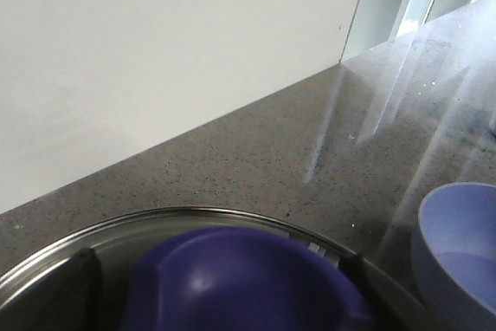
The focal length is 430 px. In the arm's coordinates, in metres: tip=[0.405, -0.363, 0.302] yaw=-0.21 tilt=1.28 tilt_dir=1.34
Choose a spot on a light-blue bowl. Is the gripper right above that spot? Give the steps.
Light-blue bowl: at (454, 236)
Where the gripper would land: (218, 284)
Offset right in the picture ~ 0.220 m
Offset up in the picture ~ 0.184 m
Picture right, in the arm's axes = (cos(yaw), sin(yaw)) = (cos(-0.21), sin(-0.21)) = (0.978, -0.208)
Picture up, in the arm's axes = (-sin(yaw), cos(yaw)) = (0.208, 0.978)
Move = offset right * picture right + offset up * picture up = 0.220 * (0.978, -0.208) + 0.184 * (0.208, 0.978) = (0.253, 0.134) m
Goal = tip + move = (0.405, -0.363) + (0.253, 0.134) = (0.658, -0.229) m
Length of the move = sqrt(0.253**2 + 0.134**2) = 0.286 m
Lined up (within 0.02 m)? 0.286 >= 0.02, so no
